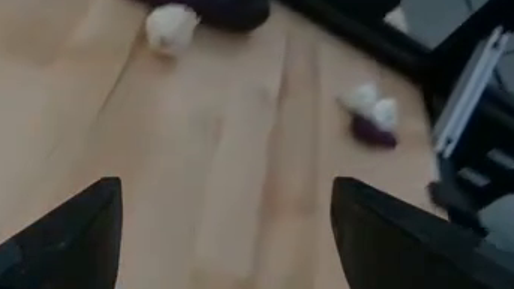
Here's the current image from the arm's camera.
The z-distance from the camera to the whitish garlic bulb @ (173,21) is 39.3 cm.
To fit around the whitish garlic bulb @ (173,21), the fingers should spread 3.9 cm.
